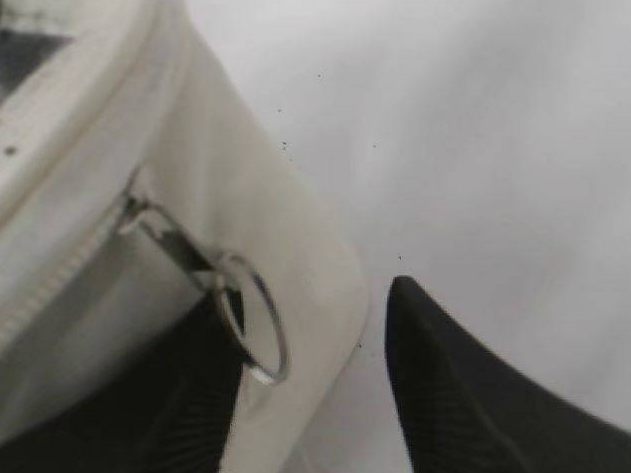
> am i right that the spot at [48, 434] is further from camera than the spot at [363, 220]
no
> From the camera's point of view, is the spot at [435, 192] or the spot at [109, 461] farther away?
the spot at [435, 192]
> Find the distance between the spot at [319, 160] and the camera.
about 17.0 centimeters
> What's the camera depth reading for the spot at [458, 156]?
about 15.0 centimeters
